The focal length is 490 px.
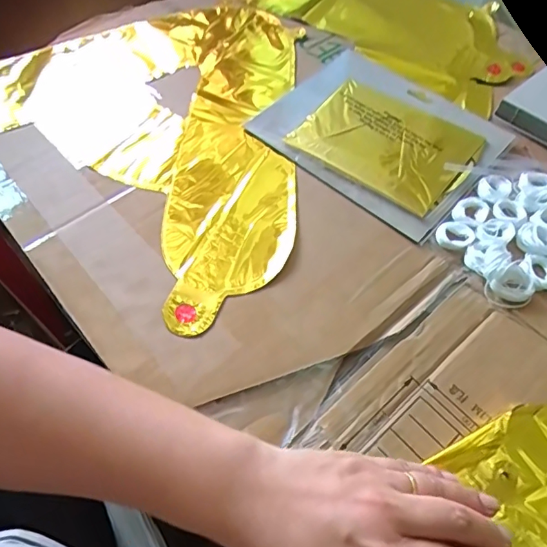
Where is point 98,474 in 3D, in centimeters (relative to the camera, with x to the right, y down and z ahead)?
(-8.6, 9.9, 24.1)

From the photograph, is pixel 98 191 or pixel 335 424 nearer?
pixel 335 424

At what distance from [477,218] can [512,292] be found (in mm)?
74

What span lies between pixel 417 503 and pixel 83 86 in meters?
0.523

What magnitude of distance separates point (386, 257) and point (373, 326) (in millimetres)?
63

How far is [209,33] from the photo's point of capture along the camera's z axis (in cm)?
58.3

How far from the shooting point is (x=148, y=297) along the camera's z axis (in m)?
0.363

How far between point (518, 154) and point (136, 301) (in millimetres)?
366

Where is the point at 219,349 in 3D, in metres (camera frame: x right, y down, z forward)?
(-0.038, 0.053, 0.342)

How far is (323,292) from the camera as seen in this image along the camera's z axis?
0.367m

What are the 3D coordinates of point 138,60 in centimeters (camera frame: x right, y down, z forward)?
(-16.2, -25.4, 58.2)

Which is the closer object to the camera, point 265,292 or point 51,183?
point 265,292

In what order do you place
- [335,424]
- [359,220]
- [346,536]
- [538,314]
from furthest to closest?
[359,220] > [538,314] > [335,424] > [346,536]

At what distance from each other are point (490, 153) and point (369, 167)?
0.381 feet

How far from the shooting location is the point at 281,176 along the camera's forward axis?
432 mm

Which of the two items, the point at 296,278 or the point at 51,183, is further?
the point at 51,183

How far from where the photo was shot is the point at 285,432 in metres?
0.321

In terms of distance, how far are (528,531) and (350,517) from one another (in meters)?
0.122

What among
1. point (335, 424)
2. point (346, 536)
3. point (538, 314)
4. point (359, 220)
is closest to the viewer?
point (346, 536)

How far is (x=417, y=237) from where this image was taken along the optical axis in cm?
40.1

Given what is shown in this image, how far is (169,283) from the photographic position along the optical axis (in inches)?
14.73

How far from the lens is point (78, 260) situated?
15.02 inches

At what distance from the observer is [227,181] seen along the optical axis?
43.0 centimetres
